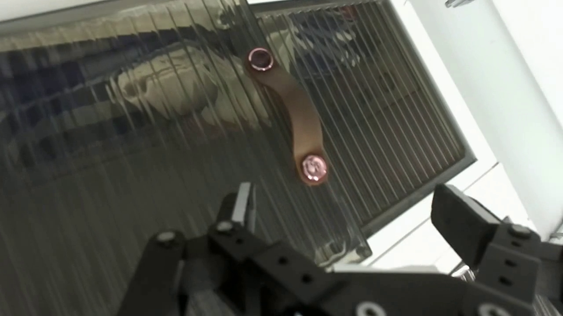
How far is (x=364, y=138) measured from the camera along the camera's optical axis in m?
0.287

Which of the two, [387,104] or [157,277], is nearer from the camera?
[157,277]

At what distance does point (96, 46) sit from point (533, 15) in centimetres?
68.4

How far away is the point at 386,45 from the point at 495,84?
102.2 cm

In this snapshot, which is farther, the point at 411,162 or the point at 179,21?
the point at 411,162

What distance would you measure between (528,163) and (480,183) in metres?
1.042

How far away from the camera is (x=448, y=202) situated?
0.480 feet

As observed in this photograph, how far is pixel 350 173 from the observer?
0.898 feet

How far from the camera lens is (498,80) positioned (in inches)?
43.68

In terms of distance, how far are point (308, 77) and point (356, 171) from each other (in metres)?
0.090

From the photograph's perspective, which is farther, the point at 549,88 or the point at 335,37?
the point at 549,88

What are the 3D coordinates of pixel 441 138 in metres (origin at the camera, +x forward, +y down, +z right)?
(0.318, -0.019, 0.158)

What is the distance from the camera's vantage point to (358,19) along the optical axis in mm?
321

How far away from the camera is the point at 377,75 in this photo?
1.025 ft

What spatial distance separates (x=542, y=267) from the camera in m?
0.112

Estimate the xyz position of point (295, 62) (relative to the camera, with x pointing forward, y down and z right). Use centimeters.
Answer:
(27.4, -8.2, 1.2)

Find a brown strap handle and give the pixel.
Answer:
(307,118)

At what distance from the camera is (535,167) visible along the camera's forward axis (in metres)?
1.110
